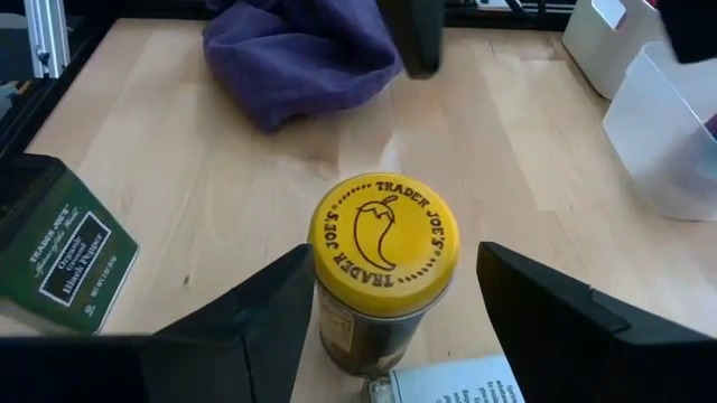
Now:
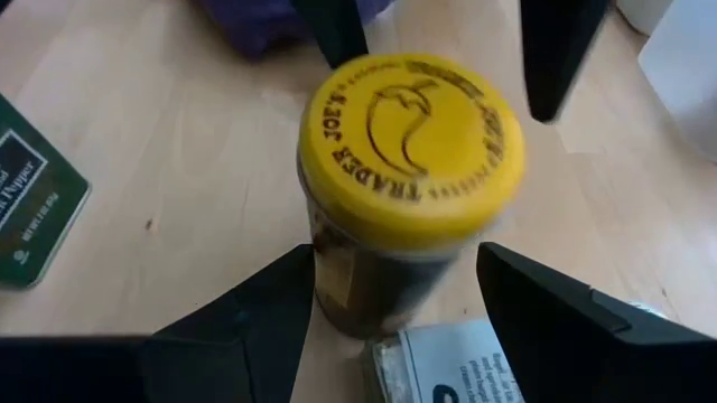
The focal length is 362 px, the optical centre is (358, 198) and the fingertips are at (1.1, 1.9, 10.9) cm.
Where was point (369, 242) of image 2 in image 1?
[362, 313]
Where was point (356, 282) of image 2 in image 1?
[355, 337]
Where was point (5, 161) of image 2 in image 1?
[83, 235]
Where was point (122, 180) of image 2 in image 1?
[164, 241]
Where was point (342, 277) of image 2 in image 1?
[344, 332]
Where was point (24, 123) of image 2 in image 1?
[97, 204]
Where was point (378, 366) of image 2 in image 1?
[372, 399]
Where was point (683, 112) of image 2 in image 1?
[640, 171]
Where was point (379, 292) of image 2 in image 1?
[371, 343]
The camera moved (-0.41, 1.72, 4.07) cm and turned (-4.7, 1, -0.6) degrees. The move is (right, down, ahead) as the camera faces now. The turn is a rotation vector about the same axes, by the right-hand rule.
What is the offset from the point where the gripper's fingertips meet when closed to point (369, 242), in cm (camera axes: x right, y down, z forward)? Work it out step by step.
In image 1: (362, 313)
Lens distortion: small
Corrected for the turn = (362, 313) rotated by (4.7, -1, 0.6) degrees = (355, 281)
Parallax in y = 281 - 242 = 39 px
Pixels from centre = 281 - 198 = 83 px
Depth = (focal length · move down - pixels from centre · move ahead) / parallax = (362 · 1.72 - 83 · 4.07) / 39 = (622.64 - 337.81) / 39 = 284.83 / 39 = 7.3 cm
Right of the camera = (x - centre x) · depth / focal length = (369 - 358) · 7.3 / 362 = 0.2 cm
Down from the camera = (y - centre y) · depth / focal length = (242 - 198) · 7.3 / 362 = 0.9 cm
Offset = (right, down, depth) - fingertips = (0.2, 0.9, 7.3) - (1.1, 1.9, 10.9) = (-0.9, -1.0, -3.6) cm
Between the fingers? no
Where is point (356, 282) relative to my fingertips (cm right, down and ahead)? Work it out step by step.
In image 1: (355, 337)
Lens distortion: small
Corrected for the turn = (355, 337) rotated by (4.7, -1, 0.6) degrees = (348, 304)
Parallax in y = 304 - 282 = 22 px
Pixels from centre = 304 - 198 = 106 px
Depth = (focal length · move down - pixels from centre · move ahead) / parallax = (362 · 1.72 - 106 · 4.07) / 22 = (622.64 - 431.42) / 22 = 191.22 / 22 = 8.7 cm
Right of the camera = (x - centre x) · depth / focal length = (356 - 358) · 8.7 / 362 = 0.0 cm
Down from the camera = (y - centre y) · depth / focal length = (282 - 198) · 8.7 / 362 = 2.0 cm
Offset = (right, down, depth) - fingertips = (0.0, 2.0, 8.7) - (1.1, 1.9, 10.9) = (-1.1, 0.1, -2.2) cm
Between the fingers? yes
